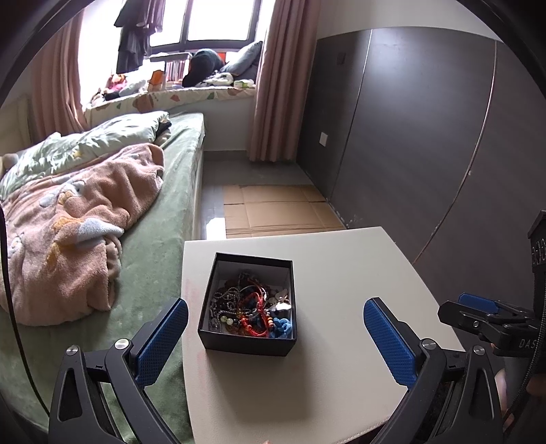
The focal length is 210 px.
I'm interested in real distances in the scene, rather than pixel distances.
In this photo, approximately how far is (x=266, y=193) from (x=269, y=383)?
4.066ft

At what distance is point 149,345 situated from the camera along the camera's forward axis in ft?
0.207

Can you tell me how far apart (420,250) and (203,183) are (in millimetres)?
1325

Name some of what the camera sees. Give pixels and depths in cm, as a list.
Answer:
- bed (164, 239): 34.7 cm

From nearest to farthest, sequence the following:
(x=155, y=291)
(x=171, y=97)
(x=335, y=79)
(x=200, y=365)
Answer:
(x=200, y=365) < (x=155, y=291) < (x=335, y=79) < (x=171, y=97)

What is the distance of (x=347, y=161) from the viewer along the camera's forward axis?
1.087 metres

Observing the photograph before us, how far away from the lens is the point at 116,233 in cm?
29.4

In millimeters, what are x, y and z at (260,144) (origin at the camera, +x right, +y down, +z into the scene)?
(-112, -722, 1513)

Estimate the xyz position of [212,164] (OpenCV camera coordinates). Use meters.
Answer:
(-0.510, -0.597, 1.589)

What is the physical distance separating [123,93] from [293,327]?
231.8 cm

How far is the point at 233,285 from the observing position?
27.7 centimetres

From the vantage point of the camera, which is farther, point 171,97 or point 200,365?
point 171,97

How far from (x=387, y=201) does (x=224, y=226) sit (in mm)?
802

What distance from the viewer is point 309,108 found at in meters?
1.427

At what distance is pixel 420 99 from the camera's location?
20.80 inches

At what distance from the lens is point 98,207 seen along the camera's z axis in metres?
0.293

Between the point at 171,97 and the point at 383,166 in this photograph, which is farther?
the point at 171,97

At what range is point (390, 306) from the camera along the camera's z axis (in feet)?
0.979
